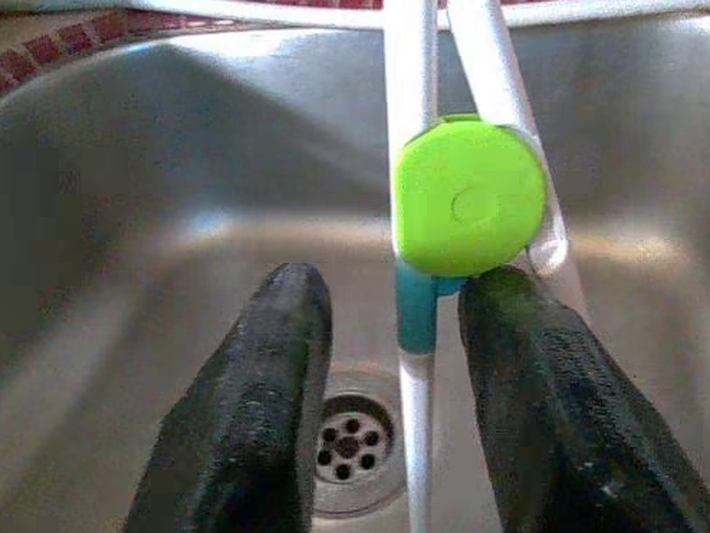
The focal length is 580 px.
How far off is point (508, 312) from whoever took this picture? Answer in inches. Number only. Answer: 3.5
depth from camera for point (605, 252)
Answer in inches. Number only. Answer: 13.3
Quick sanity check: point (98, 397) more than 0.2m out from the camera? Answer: yes
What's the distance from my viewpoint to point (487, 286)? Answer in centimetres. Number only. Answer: 9.9
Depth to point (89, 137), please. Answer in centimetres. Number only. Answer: 35.3
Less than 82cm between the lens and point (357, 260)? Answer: yes
